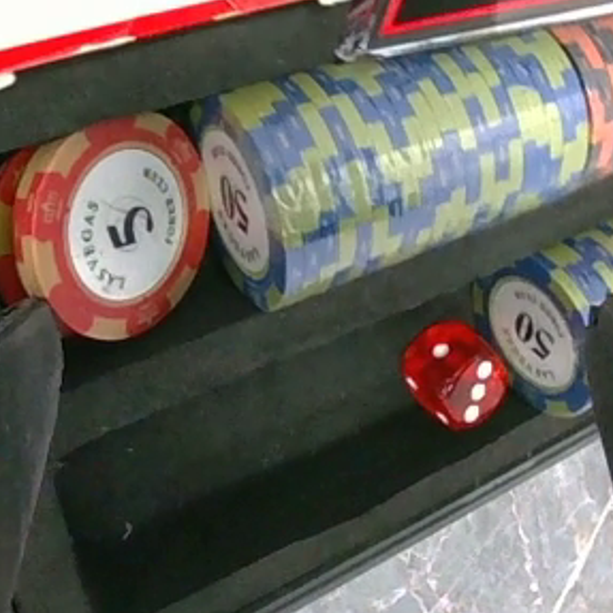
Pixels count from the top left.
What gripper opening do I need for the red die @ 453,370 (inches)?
1
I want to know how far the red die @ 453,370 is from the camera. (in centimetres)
21
